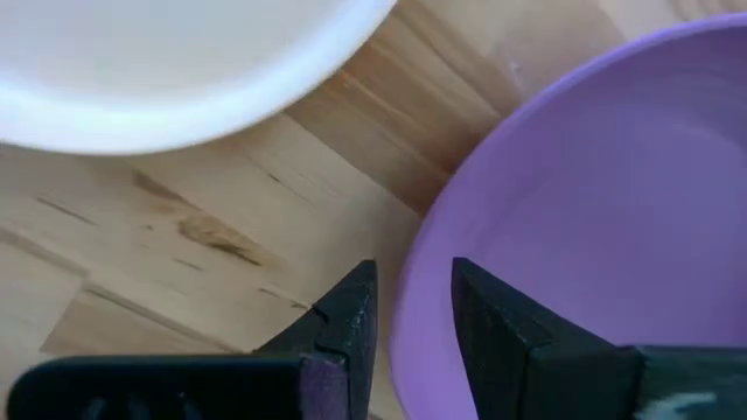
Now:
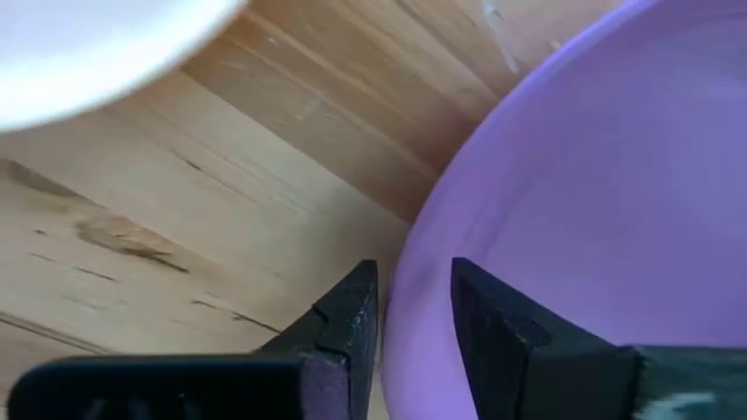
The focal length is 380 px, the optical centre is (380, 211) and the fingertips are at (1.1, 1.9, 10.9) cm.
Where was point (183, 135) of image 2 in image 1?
[270, 155]
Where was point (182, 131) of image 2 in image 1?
[270, 152]
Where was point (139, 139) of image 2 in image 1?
[239, 159]
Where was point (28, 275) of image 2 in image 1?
[135, 263]
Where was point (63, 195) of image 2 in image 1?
[171, 199]
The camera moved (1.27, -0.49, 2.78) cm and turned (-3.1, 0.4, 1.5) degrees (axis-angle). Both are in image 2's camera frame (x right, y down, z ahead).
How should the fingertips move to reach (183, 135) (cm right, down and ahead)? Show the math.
Match in image 1: (270, 155)
Lens distortion: small
Corrected for the turn = (270, 155) rotated by (3.1, -0.4, -1.5) degrees = (264, 137)
Parallax in x = 264 - 183 = 81 px
Pixels from centre = 264 - 380 = -116 px
Depth = (focal length · move right - pixels from centre · move ahead) / parallax = (380 · 1.27 - (-116) · 2.78) / 81 = (482.6 - (-322.48)) / 81 = 805.08 / 81 = 9.9 cm
Right of the camera = (x - centre x) · depth / focal length = (183 - 380) · 9.9 / 380 = -5.1 cm
Down from the camera = (y - centre y) · depth / focal length = (135 - 211) · 9.9 / 380 = -2.0 cm
Offset = (right, down, depth) - fingertips = (-5.1, -2.0, 9.9) - (1.1, 1.9, 10.9) = (-6.2, -3.9, -1.0) cm
Would closing now pinch that exact spot? no
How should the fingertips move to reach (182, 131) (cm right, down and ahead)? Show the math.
Match in image 1: (270, 152)
Lens distortion: small
Corrected for the turn = (270, 152) rotated by (3.1, -0.4, -1.5) degrees = (264, 134)
Parallax in x = 264 - 182 = 82 px
Pixels from centre = 264 - 380 = -116 px
Depth = (focal length · move right - pixels from centre · move ahead) / parallax = (380 · 1.27 - (-116) · 2.78) / 82 = (482.6 - (-322.48)) / 82 = 805.08 / 82 = 9.8 cm
Right of the camera = (x - centre x) · depth / focal length = (182 - 380) · 9.8 / 380 = -5.1 cm
Down from the camera = (y - centre y) · depth / focal length = (131 - 211) · 9.8 / 380 = -2.1 cm
Offset = (right, down, depth) - fingertips = (-5.1, -2.1, 9.8) - (1.1, 1.9, 10.9) = (-6.2, -4.0, -1.1) cm
Would closing now pinch that exact spot? no
